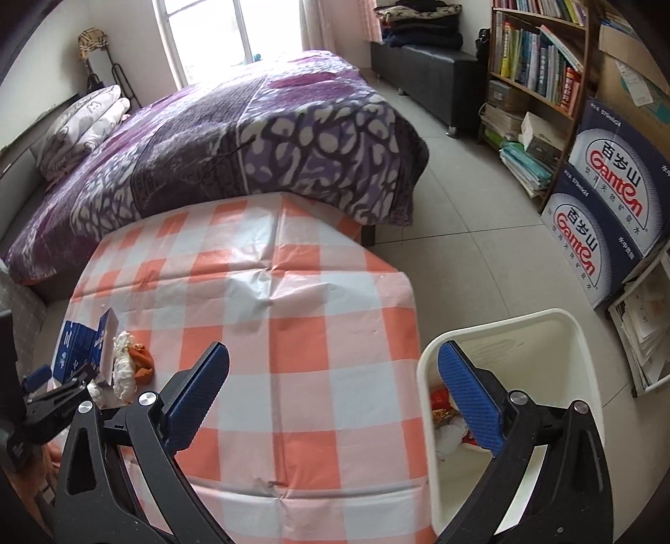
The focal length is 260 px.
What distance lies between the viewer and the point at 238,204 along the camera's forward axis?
383mm

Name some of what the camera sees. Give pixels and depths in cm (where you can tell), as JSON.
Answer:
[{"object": "purple cover", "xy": [251, 138], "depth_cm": 38.2}, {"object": "white bin", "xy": [557, 327]}, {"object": "orange-and-white checked cloth", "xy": [293, 293], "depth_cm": 26.8}, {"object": "bookshelf", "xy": [536, 63]}, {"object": "paper rack", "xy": [645, 327]}]

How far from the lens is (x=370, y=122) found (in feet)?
1.232

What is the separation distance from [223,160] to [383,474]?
0.487 meters

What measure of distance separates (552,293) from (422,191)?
50.5cm

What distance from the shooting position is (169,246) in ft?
1.106

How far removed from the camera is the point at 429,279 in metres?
0.572

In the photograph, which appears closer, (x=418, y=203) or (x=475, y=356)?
(x=475, y=356)

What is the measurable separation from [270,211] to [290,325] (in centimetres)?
19.4

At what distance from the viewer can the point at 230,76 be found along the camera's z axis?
0.922m

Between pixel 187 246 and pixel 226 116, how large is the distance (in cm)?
30.7

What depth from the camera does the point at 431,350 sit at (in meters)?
0.220

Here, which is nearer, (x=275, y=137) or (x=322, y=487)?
(x=322, y=487)

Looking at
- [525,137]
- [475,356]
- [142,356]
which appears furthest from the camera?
[525,137]

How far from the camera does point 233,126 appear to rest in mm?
383

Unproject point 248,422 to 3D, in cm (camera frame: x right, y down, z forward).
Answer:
(-7.8, 13.6, 19.8)

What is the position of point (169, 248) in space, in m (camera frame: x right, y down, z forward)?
(-0.252, -0.038, 0.334)

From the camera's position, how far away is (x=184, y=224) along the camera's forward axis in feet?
1.205
